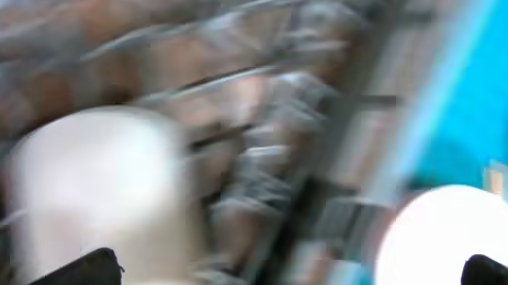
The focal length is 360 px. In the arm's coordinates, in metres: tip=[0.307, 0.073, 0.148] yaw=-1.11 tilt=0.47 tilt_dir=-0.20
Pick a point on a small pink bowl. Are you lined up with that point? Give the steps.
Small pink bowl: at (450, 257)
Spot straight below the gripper: (222, 172)
Error right in the picture ≈ 0.153 m
Error up in the picture ≈ -0.060 m
Picture right, in the arm's axes = (cos(yaw), sin(yaw)) = (cos(-1.11), sin(-1.11)) = (0.445, -0.896)
Picture up, in the arm's axes = (-sin(yaw), cos(yaw)) = (0.896, 0.445)
Move = error right × picture right + error up × picture up = 0.153 × (0.445, -0.896) + (-0.060) × (0.896, 0.445) = (0.014, -0.164) m
Target = tip + move = (0.307, 0.073) + (0.014, -0.164) = (0.321, -0.091) m
Distance to move = √(0.014² + (-0.164)²) = 0.165 m
Lined up (within 0.02 m)? 0.165 ≥ 0.02, so no
